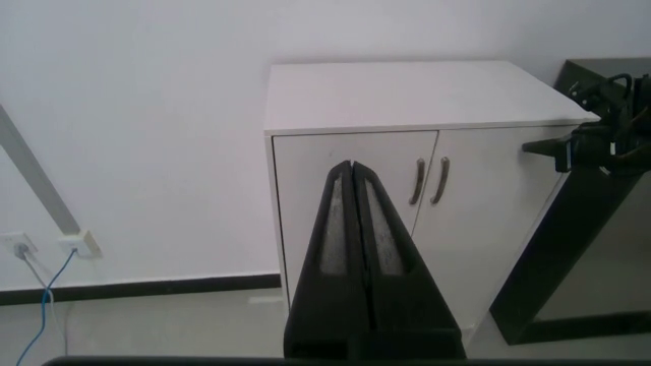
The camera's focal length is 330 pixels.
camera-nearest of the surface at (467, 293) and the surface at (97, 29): The surface at (97, 29)
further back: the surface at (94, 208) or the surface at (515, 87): The surface at (94, 208)
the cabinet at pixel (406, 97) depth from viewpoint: 52cm
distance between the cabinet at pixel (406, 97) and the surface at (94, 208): 78cm
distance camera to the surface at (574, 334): 98cm
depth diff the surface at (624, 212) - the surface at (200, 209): -25cm
